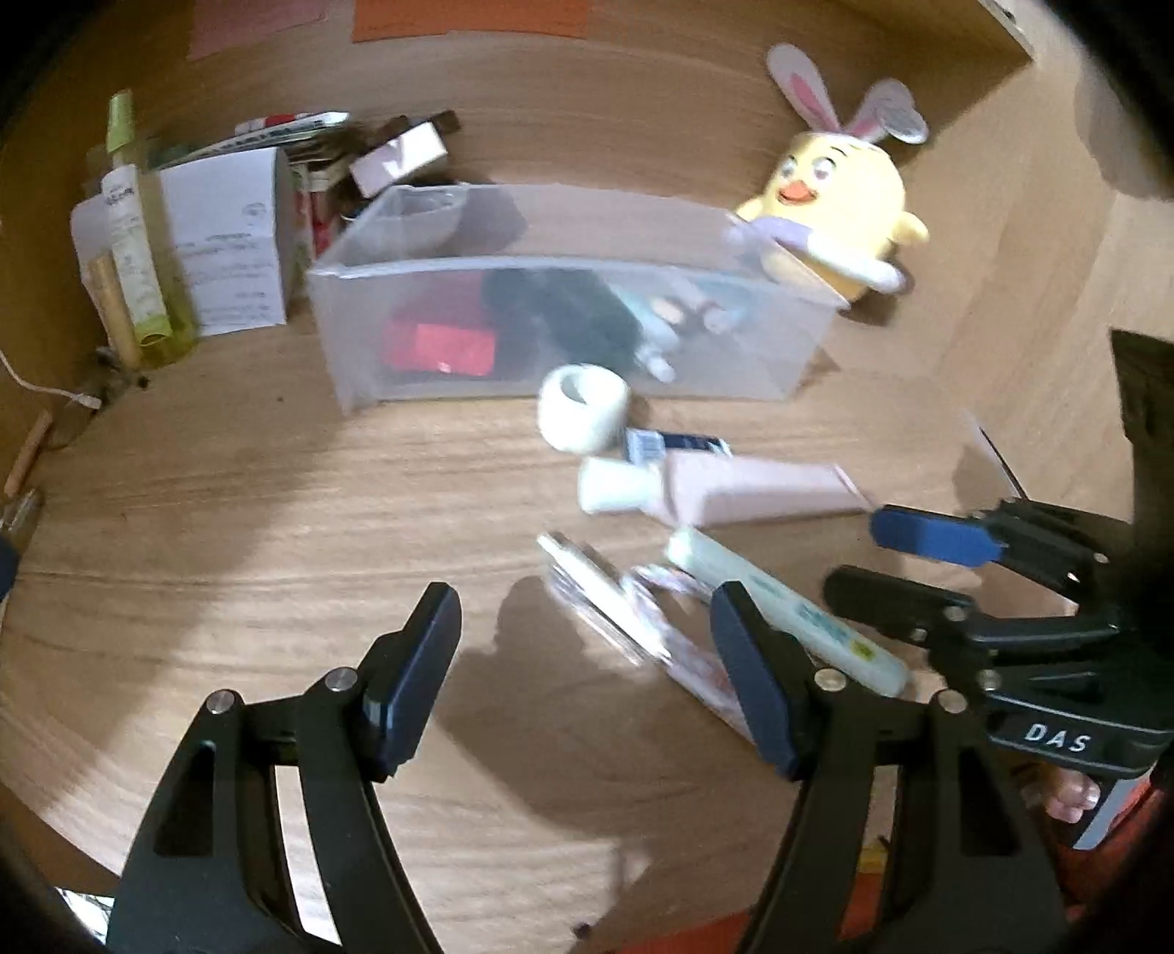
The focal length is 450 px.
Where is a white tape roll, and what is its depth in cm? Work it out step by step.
Location: (580, 398)
Endpoints: (575, 454), (588, 364)
Span in pixels = √((588 - 575)² + (454 - 364)²) = 91 px
Physical span ≈ 4.2 cm
Distance from the camera = focal length × physical span / span in pixels = 450 × 4.2 / 91 = 20.8 cm
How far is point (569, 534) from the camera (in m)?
0.171
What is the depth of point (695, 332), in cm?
20.4
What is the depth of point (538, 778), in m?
0.110
